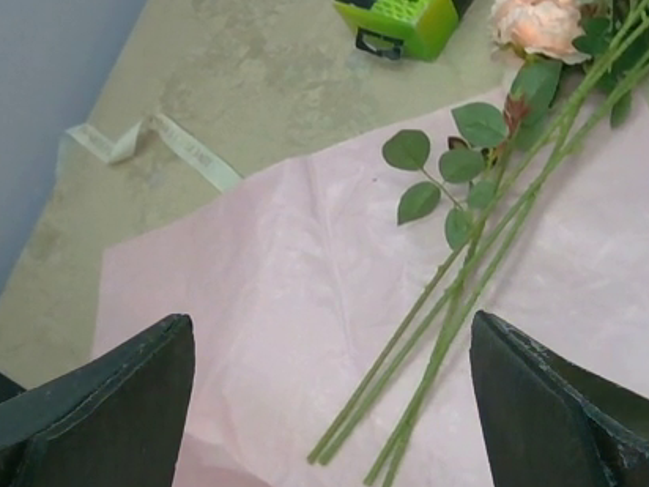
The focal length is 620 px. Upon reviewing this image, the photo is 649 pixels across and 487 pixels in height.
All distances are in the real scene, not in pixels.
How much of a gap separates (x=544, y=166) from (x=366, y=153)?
0.15 metres

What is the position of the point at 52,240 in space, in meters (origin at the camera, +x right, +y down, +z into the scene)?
(-0.312, -0.003, 0.715)

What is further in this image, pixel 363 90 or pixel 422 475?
pixel 363 90

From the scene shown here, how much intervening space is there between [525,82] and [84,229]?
492 mm

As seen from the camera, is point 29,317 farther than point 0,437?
Yes

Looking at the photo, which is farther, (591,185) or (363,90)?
(363,90)

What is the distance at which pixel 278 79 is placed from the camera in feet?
2.09

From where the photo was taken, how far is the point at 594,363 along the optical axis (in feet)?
1.34

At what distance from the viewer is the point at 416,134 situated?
1.480 feet

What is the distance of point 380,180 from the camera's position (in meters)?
0.53

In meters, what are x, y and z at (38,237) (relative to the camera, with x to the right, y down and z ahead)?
(-0.335, -0.007, 0.728)

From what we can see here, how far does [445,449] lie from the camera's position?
1.428 ft

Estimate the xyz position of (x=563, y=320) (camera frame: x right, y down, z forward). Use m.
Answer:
(0.167, 0.054, 0.428)

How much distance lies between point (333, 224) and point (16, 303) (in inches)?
15.91

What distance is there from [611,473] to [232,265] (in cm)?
51.9

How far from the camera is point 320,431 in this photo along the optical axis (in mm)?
483

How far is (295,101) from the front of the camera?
61.6cm

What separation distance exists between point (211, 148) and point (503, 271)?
0.33 metres

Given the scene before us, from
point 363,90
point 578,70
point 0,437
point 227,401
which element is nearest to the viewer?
point 0,437

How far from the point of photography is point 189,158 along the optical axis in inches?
25.84

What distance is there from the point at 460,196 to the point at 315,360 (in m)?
0.18

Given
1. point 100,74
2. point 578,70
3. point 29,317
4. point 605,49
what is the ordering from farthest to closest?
1. point 100,74
2. point 29,317
3. point 578,70
4. point 605,49

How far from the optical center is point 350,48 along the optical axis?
606 millimetres
